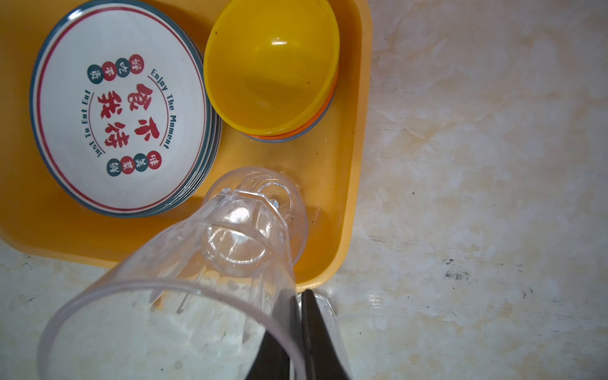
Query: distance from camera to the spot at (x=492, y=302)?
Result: 238 mm from the camera.
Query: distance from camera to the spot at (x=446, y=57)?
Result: 222 mm from the camera.
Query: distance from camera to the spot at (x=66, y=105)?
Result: 232 mm from the camera.
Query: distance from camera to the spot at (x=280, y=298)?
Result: 88 mm from the camera.
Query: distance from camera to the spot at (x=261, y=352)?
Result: 62 mm from the camera.
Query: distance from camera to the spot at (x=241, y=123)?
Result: 167 mm from the camera.
